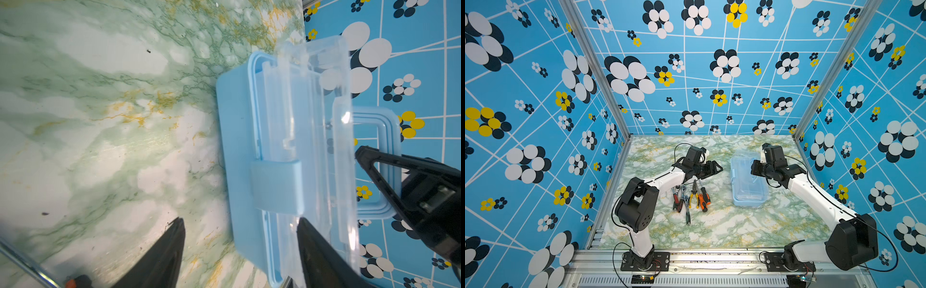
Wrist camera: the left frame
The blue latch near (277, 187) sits 0.074 metres from the gripper's fingertips.
